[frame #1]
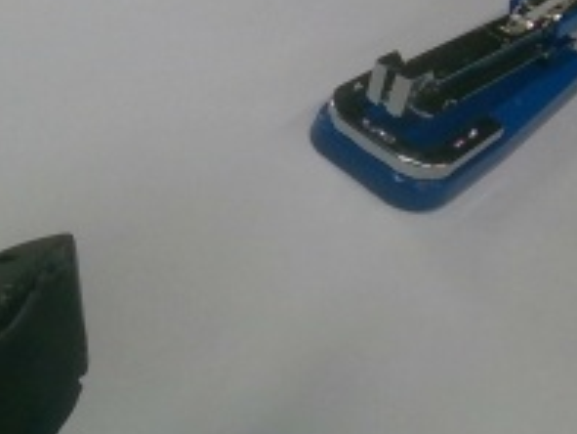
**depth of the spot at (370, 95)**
About 214 millimeters

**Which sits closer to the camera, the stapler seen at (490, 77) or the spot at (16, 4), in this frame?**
The stapler seen at (490, 77)

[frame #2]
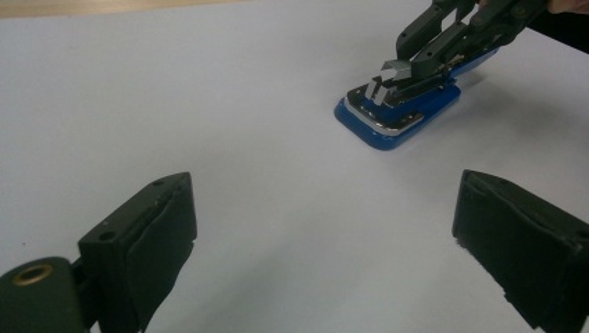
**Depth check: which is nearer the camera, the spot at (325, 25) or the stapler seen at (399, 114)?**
The stapler seen at (399, 114)

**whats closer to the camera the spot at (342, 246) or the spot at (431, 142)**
The spot at (342, 246)

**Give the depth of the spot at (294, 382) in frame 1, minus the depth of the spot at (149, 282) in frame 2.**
101 millimeters

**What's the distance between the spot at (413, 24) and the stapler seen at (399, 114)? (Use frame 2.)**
About 67 millimeters

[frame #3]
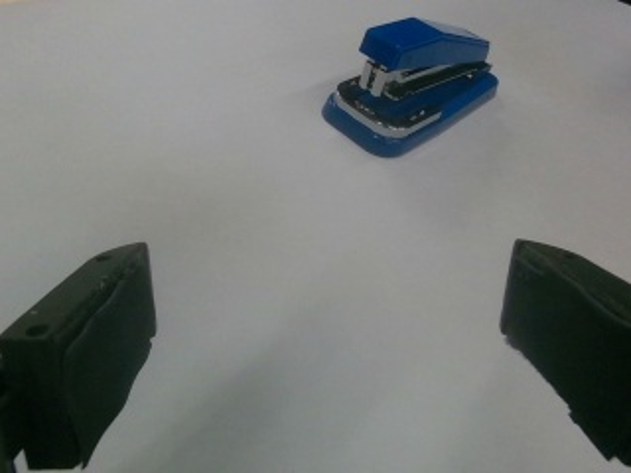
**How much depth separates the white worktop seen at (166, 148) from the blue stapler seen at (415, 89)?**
About 33 millimeters

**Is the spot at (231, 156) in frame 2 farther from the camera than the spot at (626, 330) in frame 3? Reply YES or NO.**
YES

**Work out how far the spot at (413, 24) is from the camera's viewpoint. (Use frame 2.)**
About 224 millimeters

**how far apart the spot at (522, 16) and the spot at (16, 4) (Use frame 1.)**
About 215 millimeters

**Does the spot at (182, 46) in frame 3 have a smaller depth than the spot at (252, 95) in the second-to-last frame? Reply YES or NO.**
NO

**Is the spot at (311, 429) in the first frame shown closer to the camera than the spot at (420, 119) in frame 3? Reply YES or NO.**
YES

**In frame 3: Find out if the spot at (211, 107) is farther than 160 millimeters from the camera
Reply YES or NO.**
YES

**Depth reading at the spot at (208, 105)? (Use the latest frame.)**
About 245 millimeters

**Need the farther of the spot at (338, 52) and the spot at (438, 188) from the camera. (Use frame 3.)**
The spot at (338, 52)

